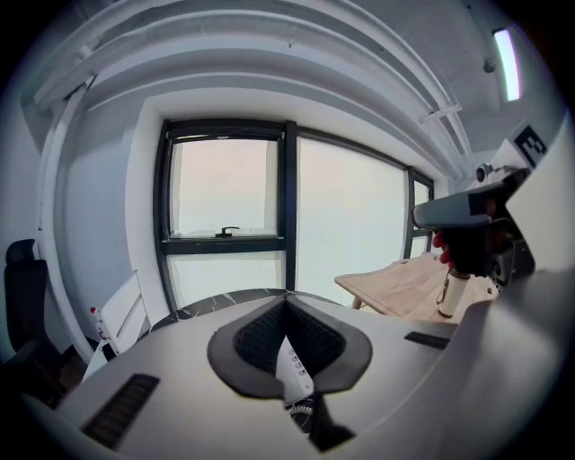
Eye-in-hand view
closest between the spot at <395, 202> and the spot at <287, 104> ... spot at <287, 104>
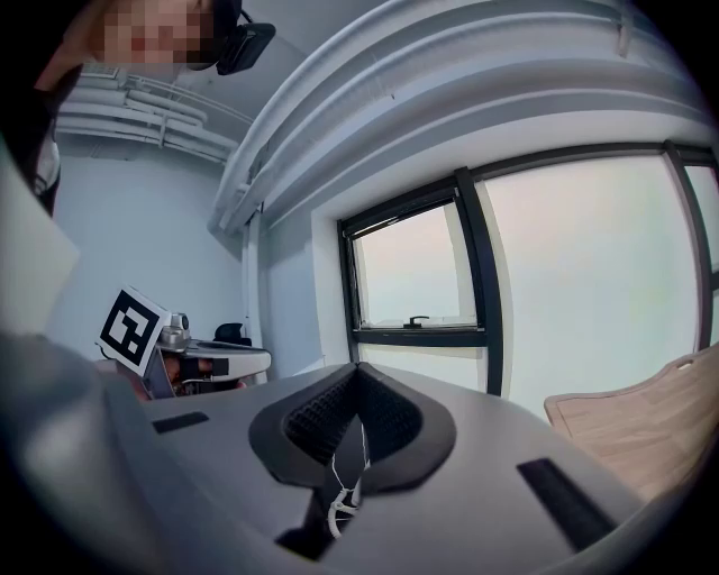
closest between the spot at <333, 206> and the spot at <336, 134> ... spot at <336, 134>
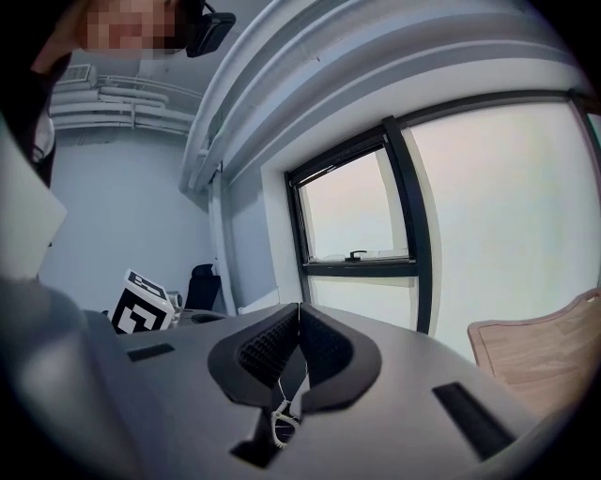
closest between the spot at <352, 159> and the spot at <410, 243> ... spot at <410, 243>
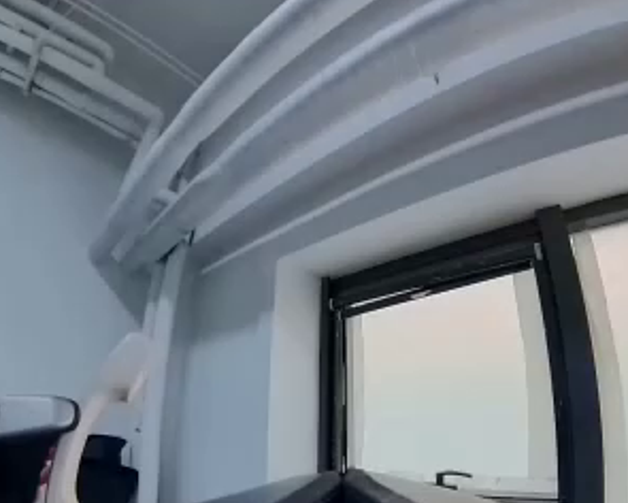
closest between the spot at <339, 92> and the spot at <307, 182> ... spot at <339, 92>
